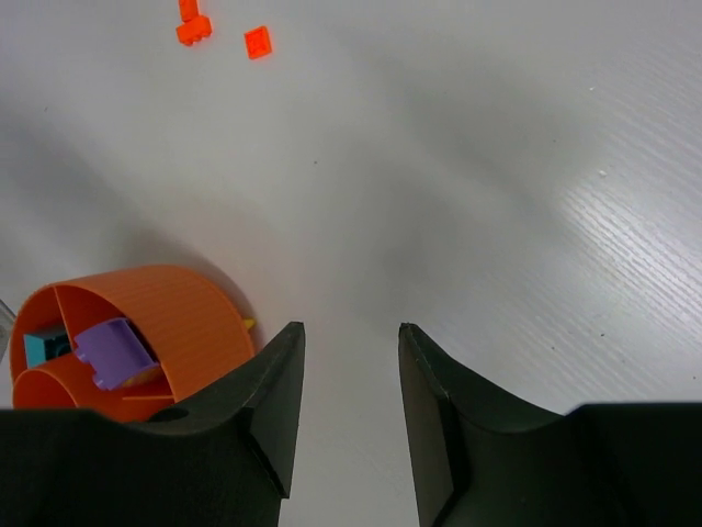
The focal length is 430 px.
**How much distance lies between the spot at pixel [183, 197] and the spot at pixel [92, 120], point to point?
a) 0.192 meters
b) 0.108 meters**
b

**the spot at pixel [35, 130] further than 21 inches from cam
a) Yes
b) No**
b

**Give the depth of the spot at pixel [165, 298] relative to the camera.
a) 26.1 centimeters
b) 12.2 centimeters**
a

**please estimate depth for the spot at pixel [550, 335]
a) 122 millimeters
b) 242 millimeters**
b

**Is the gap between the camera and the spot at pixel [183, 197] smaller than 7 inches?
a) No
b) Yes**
a

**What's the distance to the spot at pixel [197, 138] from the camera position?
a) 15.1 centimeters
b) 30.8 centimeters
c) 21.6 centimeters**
b

